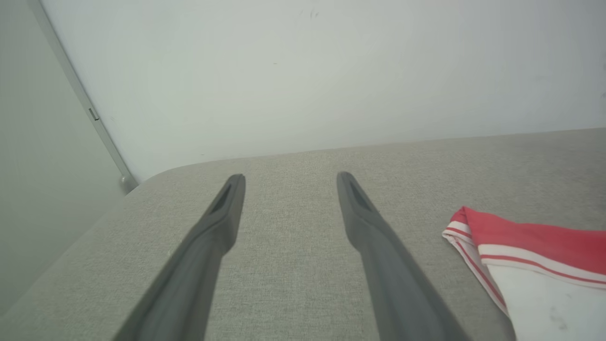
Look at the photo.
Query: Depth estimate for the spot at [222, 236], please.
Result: 0.080 m
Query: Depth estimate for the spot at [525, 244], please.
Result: 0.195 m
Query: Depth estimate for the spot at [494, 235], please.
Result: 0.207 m
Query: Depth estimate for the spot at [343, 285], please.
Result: 0.211 m
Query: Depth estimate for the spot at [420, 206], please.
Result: 0.282 m
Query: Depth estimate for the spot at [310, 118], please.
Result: 0.625 m
